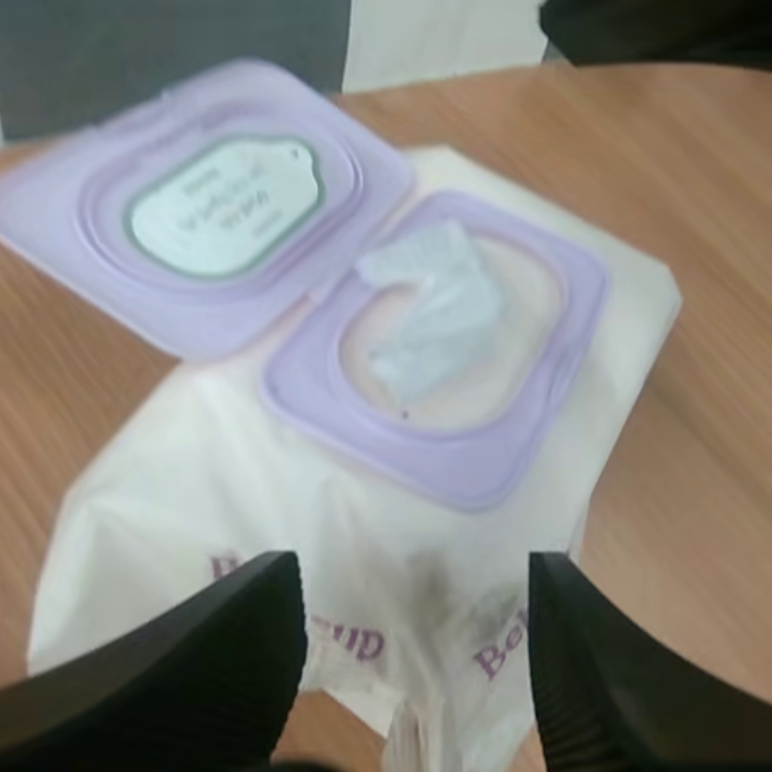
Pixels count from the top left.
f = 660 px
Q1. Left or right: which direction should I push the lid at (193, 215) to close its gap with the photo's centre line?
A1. right

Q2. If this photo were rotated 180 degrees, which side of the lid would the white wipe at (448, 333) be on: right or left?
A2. left

